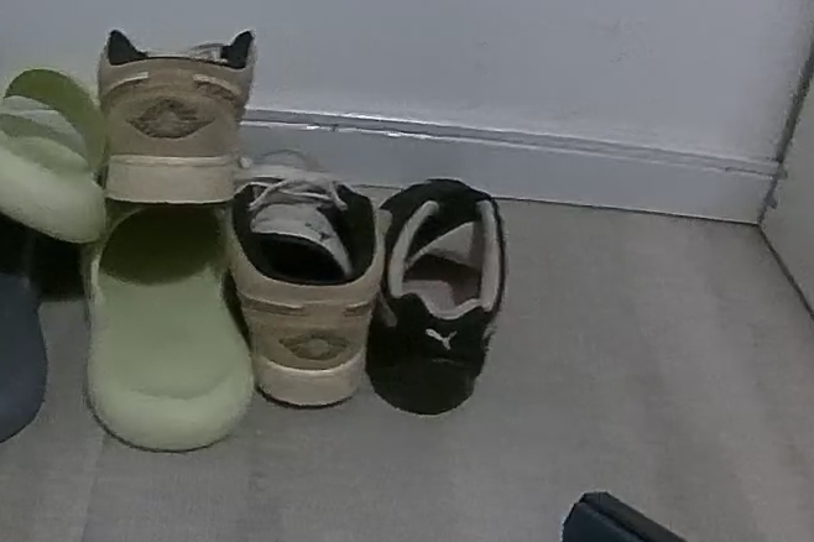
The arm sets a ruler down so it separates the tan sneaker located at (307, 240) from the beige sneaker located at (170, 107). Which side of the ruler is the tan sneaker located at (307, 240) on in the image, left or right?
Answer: Right.
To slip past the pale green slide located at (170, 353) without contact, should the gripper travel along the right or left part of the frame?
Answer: Right.
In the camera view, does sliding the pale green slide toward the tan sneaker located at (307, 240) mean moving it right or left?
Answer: Right.
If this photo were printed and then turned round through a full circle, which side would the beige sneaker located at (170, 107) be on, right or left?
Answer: Left.
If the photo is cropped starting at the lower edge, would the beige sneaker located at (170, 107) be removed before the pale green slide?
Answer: No.
